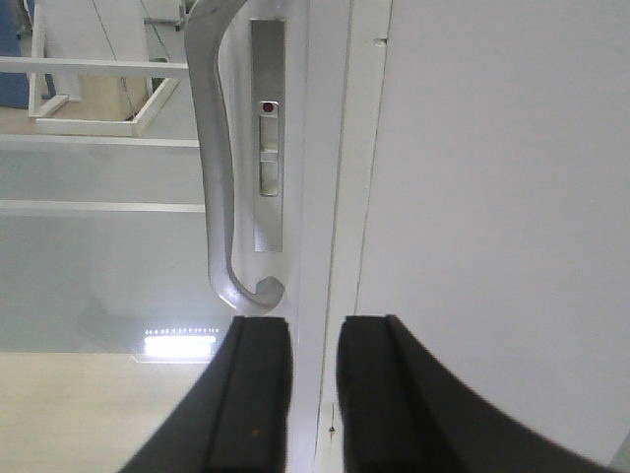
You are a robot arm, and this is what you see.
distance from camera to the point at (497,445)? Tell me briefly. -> 0.068 m from the camera.
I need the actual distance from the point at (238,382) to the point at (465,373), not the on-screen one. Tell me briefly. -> Around 0.574 m.
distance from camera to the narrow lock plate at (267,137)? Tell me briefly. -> About 0.405 m.
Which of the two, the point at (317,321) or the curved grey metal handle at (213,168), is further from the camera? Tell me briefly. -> Probably the point at (317,321).
